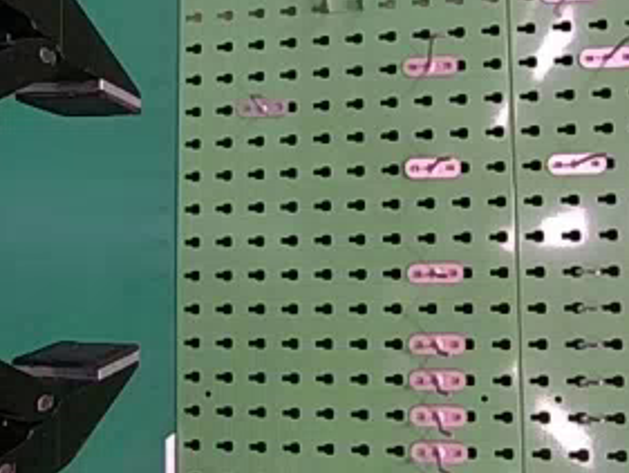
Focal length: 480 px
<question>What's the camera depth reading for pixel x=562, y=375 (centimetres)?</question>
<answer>approximately 62.3 cm</answer>
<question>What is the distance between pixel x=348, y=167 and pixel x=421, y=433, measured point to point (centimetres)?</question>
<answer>approximately 38.4 cm</answer>
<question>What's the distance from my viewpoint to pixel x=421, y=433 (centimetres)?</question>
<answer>approximately 65.5 cm</answer>
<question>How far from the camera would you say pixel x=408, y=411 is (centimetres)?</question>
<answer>approximately 65.9 cm</answer>
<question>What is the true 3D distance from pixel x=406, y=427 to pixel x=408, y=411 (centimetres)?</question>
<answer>approximately 2.1 cm</answer>
